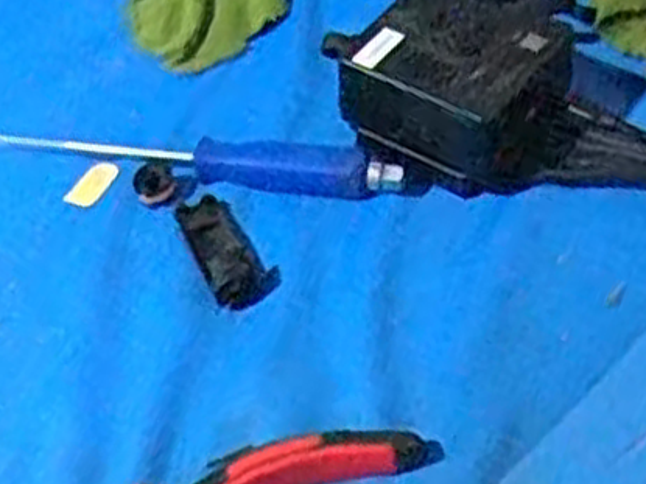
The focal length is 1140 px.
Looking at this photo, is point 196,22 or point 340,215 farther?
point 196,22

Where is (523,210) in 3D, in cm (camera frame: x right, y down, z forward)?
(8.3, -1.3, 47.2)

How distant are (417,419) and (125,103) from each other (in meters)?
0.21

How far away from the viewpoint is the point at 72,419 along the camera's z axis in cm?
42.3

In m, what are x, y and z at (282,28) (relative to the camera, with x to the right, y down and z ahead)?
(-0.019, -0.102, 0.546)

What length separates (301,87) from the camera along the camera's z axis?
0.50 metres

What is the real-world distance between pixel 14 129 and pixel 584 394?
283 mm

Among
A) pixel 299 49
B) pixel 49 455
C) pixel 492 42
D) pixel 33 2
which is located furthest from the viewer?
pixel 33 2

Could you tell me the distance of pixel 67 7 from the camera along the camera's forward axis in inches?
23.13

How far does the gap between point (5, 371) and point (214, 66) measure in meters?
0.18

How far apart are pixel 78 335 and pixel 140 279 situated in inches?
1.28

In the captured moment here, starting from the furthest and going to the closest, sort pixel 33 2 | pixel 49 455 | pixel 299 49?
pixel 33 2 → pixel 299 49 → pixel 49 455

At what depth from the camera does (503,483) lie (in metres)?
0.39

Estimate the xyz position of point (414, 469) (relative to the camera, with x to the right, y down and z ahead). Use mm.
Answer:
(31, 78, 391)

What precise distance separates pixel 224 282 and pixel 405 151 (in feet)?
0.32

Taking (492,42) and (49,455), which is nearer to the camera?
(49,455)

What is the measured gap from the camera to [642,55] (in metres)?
0.51

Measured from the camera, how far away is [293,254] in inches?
18.20

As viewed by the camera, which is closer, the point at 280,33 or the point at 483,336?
the point at 483,336

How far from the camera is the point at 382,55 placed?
480 millimetres

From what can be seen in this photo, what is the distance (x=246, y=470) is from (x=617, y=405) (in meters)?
0.14

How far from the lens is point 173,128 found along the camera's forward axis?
0.51 meters

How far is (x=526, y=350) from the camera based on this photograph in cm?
43.4
